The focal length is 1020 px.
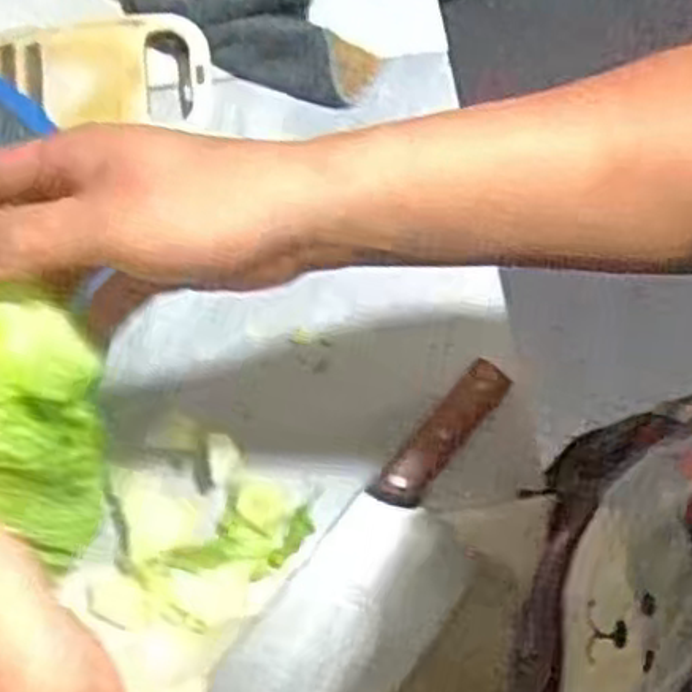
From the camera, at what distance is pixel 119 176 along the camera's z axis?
1.261 feet

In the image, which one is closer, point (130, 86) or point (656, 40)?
point (130, 86)

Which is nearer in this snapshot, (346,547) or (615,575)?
(615,575)

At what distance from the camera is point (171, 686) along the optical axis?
0.62m

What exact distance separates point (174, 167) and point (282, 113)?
1.296 ft

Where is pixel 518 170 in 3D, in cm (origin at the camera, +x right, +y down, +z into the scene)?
(6.7, -6.9, 40.1)

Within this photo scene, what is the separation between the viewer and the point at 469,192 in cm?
39.8

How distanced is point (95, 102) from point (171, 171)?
389 mm

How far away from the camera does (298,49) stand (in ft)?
2.48

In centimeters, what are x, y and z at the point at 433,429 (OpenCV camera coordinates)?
(5.7, 5.5, 68.3)

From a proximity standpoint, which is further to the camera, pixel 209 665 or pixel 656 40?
pixel 656 40

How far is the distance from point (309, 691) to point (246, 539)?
10.0 centimetres

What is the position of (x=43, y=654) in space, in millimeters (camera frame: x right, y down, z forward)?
(-97, 98, 328)

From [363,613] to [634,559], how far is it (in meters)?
0.29

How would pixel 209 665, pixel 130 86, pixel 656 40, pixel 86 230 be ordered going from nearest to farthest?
pixel 86 230
pixel 209 665
pixel 130 86
pixel 656 40

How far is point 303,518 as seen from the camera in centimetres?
66.8

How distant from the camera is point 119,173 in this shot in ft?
1.26

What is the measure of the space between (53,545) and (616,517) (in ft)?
0.77

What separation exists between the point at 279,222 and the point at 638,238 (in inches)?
5.85

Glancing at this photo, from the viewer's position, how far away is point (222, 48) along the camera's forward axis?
0.75m

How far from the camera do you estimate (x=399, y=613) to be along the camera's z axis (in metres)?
0.66

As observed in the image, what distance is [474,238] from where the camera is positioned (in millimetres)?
416

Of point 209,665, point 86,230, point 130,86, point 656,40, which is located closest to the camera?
point 86,230
